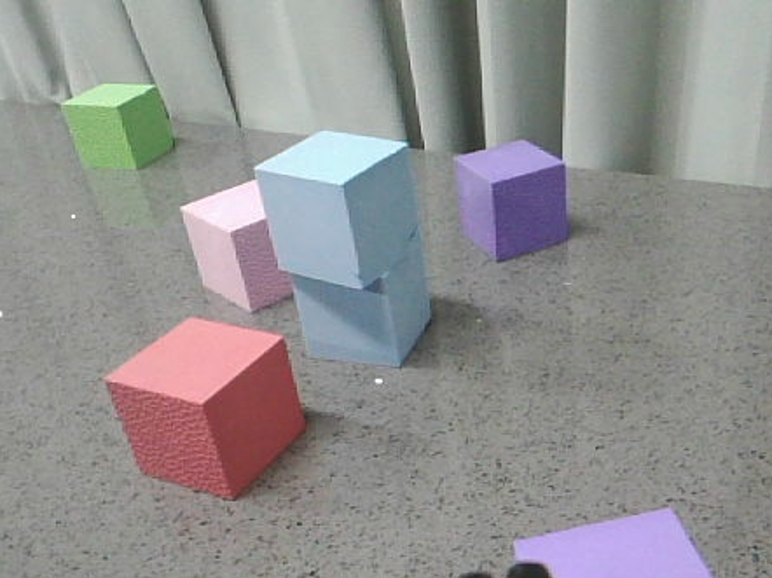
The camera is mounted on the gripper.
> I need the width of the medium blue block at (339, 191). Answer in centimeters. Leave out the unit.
8.3
